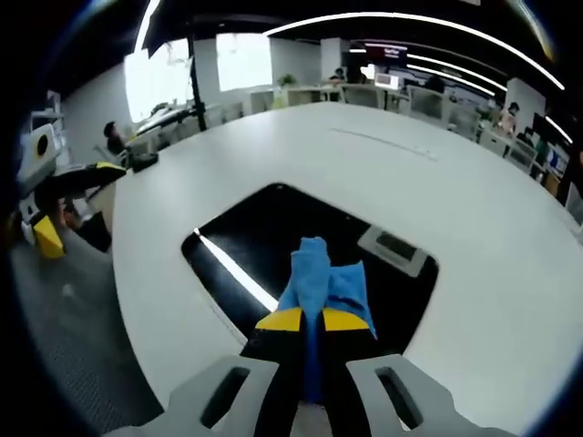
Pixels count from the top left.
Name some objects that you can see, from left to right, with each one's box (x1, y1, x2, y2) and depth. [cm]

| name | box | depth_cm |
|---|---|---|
| office chair | [204, 105, 223, 128] | 370.3 |
| office chair | [222, 102, 243, 123] | 404.8 |
| potted green plant | [278, 74, 297, 87] | 350.8 |
| office chair | [342, 85, 382, 108] | 161.3 |
| computer monitor | [374, 73, 401, 90] | 206.9 |
| office chair | [409, 86, 446, 128] | 139.8 |

